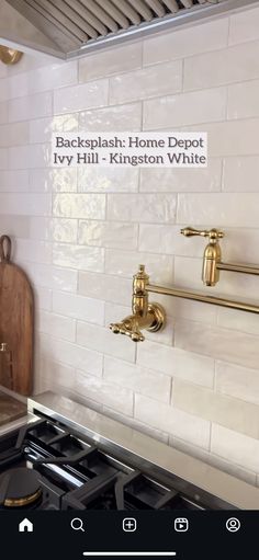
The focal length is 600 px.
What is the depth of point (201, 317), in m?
1.22
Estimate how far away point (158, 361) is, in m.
1.30
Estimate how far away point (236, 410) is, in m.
1.18
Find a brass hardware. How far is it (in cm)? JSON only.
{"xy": [141, 311], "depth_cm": 123.1}
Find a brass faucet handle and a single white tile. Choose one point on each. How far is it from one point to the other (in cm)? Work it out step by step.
Brass faucet handle: pixel (203, 232), depth ≈ 114.3 cm
Single white tile: pixel (186, 42), depth ≈ 118.9 cm
Gap across the image ≈ 38.0 cm
Depth gap = 118.9 - 114.3 = 4.6 cm
Total distance = √(gap across the image² + depth gap²) = √(38.0² + 4.6²) = 38.3 cm
